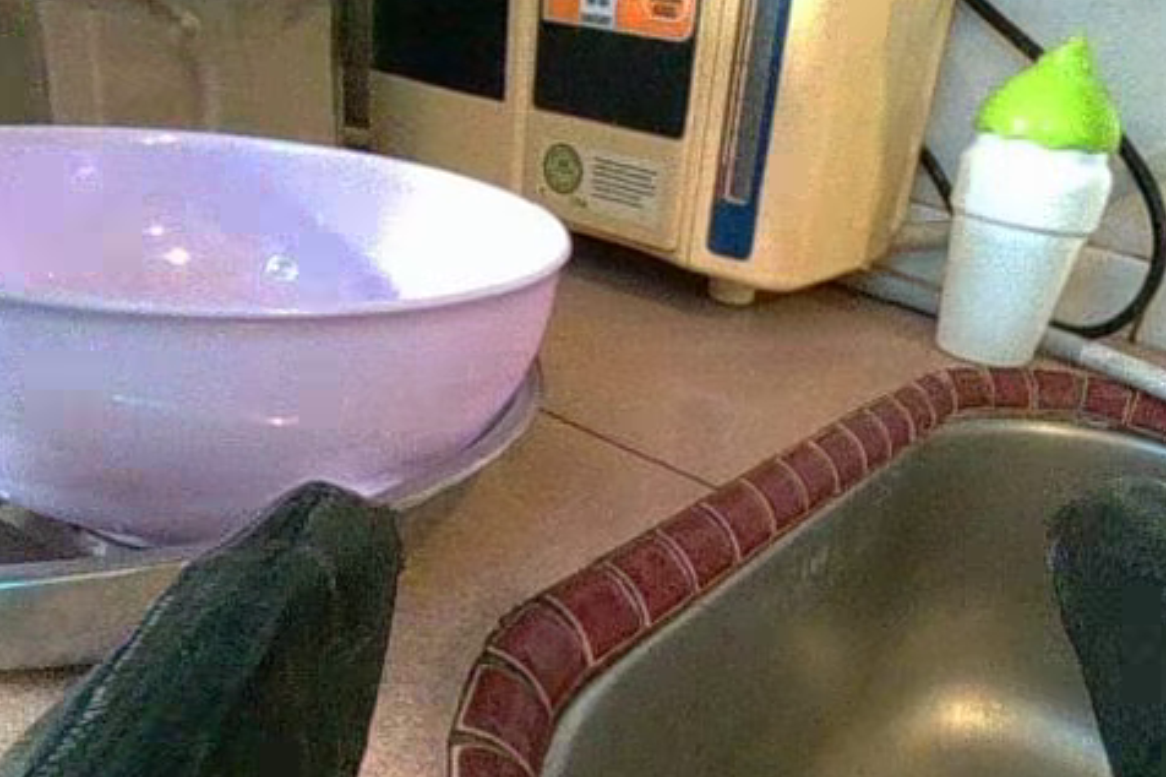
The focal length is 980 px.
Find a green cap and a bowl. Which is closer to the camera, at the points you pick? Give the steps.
Green cap: at (1056, 106), depth ≈ 33.4 cm
Bowl: at (148, 332), depth ≈ 13.9 cm
Compare the depths: 13.9 < 33.4
Answer: bowl
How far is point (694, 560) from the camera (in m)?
0.233
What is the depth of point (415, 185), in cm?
25.7
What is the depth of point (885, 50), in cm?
34.1
